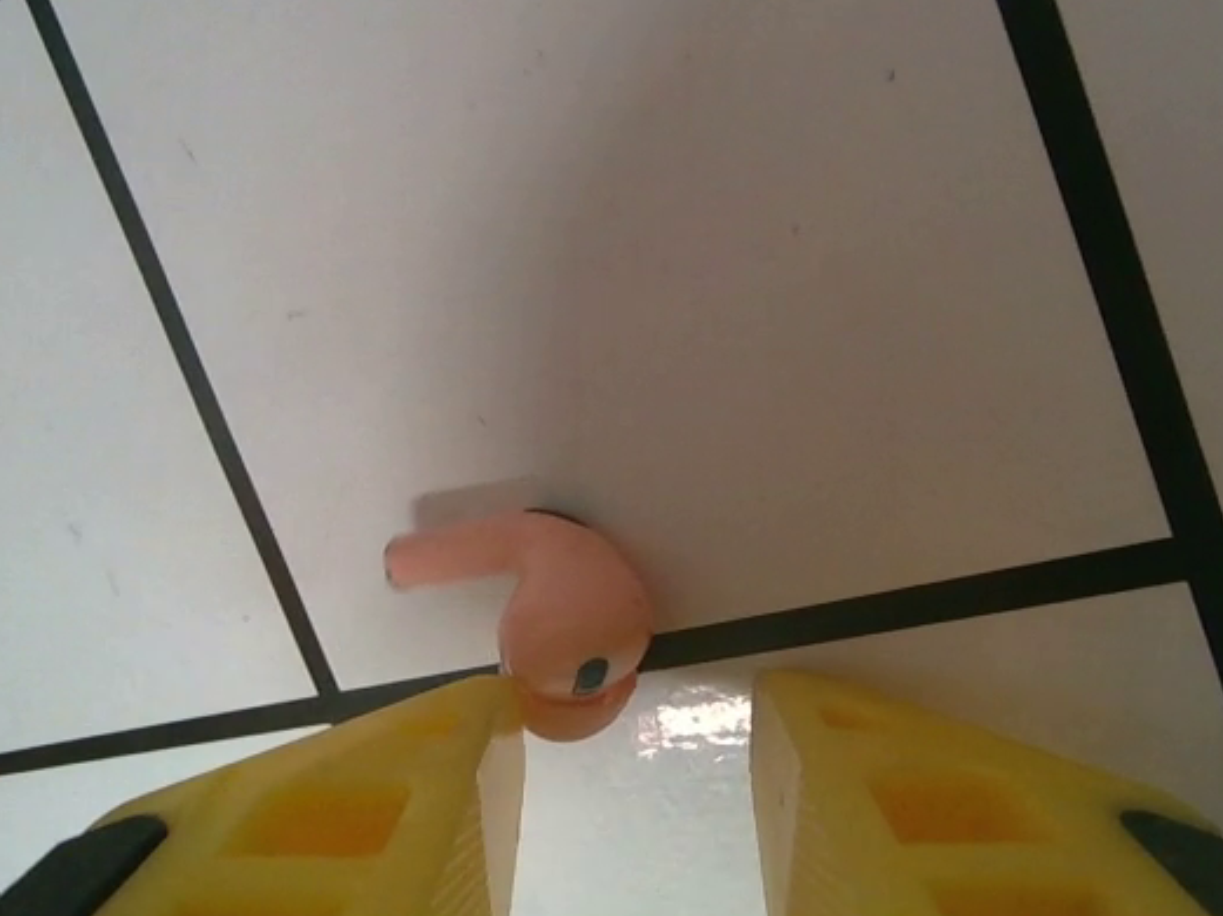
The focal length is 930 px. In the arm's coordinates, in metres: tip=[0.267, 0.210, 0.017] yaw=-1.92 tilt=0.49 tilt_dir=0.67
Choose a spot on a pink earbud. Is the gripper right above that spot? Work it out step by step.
Pink earbud: pixel (578, 621)
Going straight down, the gripper lands at: (662, 688)
Gap right in the image ≈ -0.007 m
Gap up in the image ≈ 0.009 m
Image right, in the arm's axes = (cos(yaw), sin(yaw)) = (cos(-1.92), sin(-1.92)) = (-0.342, -0.940)
Image up, in the arm's axes = (-sin(yaw), cos(yaw)) = (0.940, -0.342)
Move = gap right × image right + gap up × image up = -0.007 × (-0.342, -0.940) + 0.009 × (0.940, -0.342) = (0.011, 0.004) m
New position = tip + move = (0.267, 0.210) + (0.011, 0.004) = (0.278, 0.214) m
Length of the move = √(0.011² + 0.004²) = 0.012 m
Lined up (within 0.02 m)? 0.012 < 0.02, so yes
